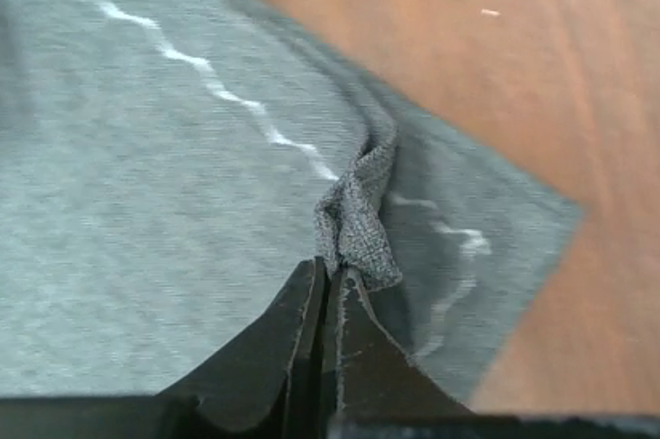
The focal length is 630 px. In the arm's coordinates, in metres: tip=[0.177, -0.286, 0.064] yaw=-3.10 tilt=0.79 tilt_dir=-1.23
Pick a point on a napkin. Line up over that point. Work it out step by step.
Napkin: pixel (82, 188)
Going straight down, the gripper lands at: (357, 259)
Error right in the picture ≈ -0.105 m
Error up in the picture ≈ 0.013 m
Picture right, in the arm's axes = (cos(yaw), sin(yaw)) = (cos(-3.10), sin(-3.10)) = (-0.999, -0.042)
Picture up, in the arm's axes = (-sin(yaw), cos(yaw)) = (0.042, -0.999)
Move = error right × picture right + error up × picture up = -0.105 × (-0.999, -0.042) + 0.013 × (0.042, -0.999) = (0.105, -0.009) m
Target = tip + move = (0.177, -0.286) + (0.105, -0.009) = (0.282, -0.295) m
Length of the move = √(0.105² + (-0.009)²) = 0.105 m
Lined up before moving (within 0.02 m)? 0.105 ≥ 0.02, so no
